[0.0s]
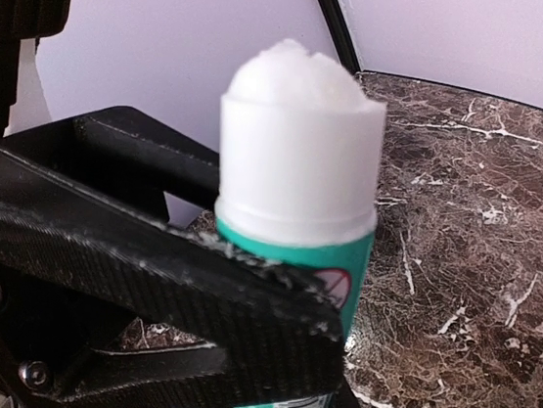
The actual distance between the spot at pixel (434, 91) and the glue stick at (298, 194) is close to 61.5cm.
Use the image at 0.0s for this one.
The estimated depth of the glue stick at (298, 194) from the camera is 3.9cm.
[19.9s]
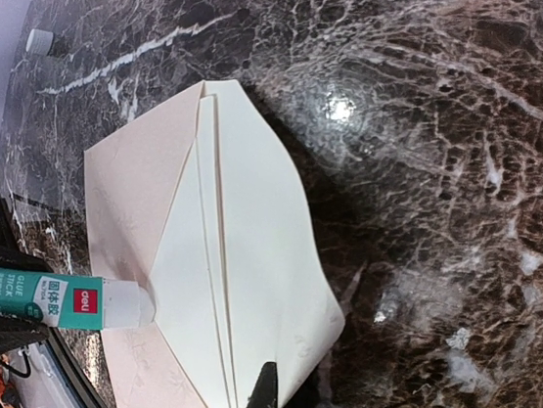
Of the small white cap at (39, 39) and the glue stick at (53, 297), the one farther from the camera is the small white cap.
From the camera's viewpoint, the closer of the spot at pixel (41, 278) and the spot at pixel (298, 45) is the spot at pixel (298, 45).
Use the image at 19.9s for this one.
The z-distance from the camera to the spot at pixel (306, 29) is 9.0cm.
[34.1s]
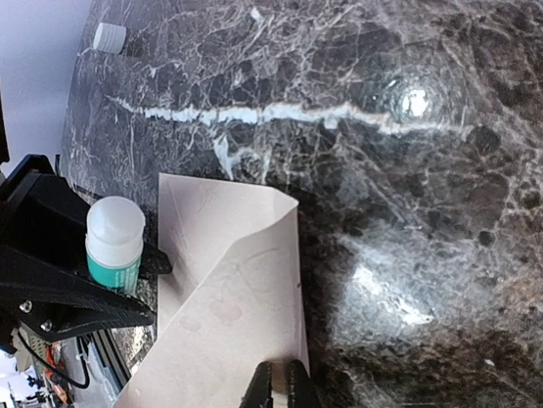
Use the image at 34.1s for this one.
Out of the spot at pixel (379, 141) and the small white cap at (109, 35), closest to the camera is the spot at pixel (379, 141).
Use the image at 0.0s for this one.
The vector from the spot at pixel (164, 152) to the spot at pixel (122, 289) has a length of 4.0cm.
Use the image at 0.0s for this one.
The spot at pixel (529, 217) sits 31.8cm from the camera.
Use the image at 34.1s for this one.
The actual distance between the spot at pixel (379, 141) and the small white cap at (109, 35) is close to 24.3cm.
